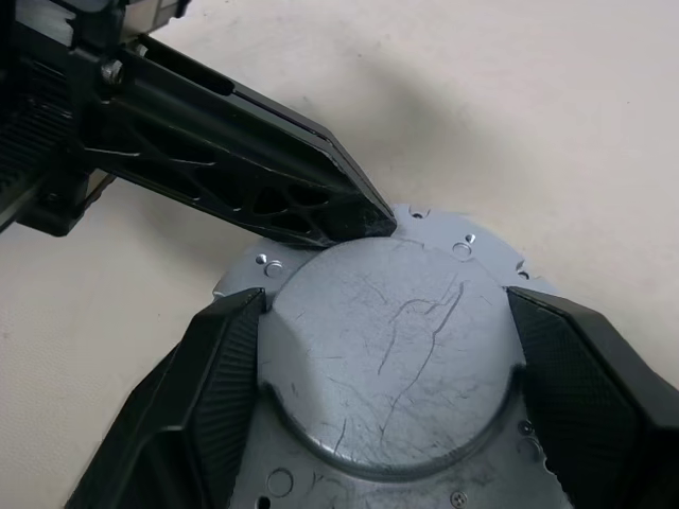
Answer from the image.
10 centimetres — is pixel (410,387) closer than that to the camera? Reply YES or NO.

YES

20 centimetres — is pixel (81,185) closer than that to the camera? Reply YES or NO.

YES

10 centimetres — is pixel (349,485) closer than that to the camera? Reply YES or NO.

YES

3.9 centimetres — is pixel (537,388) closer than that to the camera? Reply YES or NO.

NO

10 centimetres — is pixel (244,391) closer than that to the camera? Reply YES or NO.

YES

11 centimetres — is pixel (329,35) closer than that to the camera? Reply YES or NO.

NO

